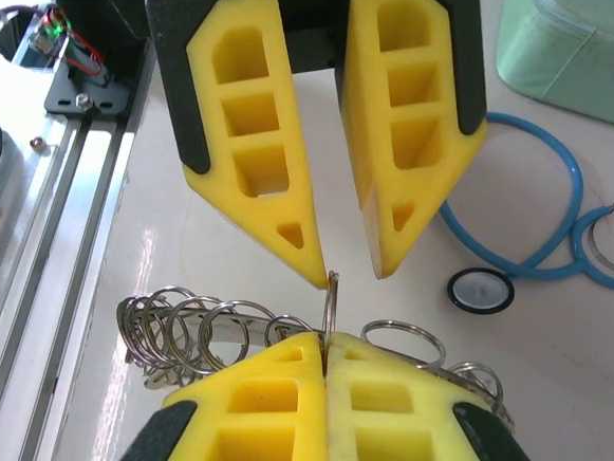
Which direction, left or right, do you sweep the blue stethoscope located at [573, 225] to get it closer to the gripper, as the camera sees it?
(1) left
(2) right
(1)
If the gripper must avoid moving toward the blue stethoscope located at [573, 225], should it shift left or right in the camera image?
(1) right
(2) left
(2)
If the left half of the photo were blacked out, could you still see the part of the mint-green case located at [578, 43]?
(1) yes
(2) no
(1)
